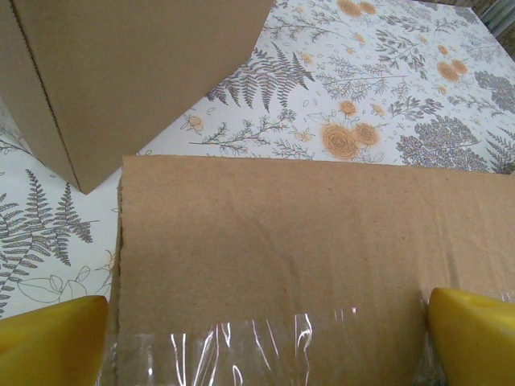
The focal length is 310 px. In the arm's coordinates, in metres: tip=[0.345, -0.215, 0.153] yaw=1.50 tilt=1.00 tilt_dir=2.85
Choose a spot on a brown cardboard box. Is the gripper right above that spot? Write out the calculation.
Brown cardboard box: pixel (100, 72)
Where the gripper would land: (266, 308)
Gap right in the picture ≈ -0.073 m
Gap up in the picture ≈ 0.110 m
Picture right, in the arm's axes = (cos(yaw), sin(yaw)) = (cos(1.50), sin(1.50)) = (0.071, 0.997)
Picture up, in the arm's axes = (-sin(yaw), cos(yaw)) = (-0.997, 0.071)
Move = gap right · picture right + gap up · picture up = -0.073 · (0.071, 0.997) + 0.110 · (-0.997, 0.071) = (-0.115, -0.065) m
Target = tip + move = (0.345, -0.215) + (-0.115, -0.065) = (0.230, -0.280) m
Length of the move = √((-0.115)² + (-0.065)²) = 0.132 m
Lined up (within 0.02 m)? 0.132 ≥ 0.02, so no
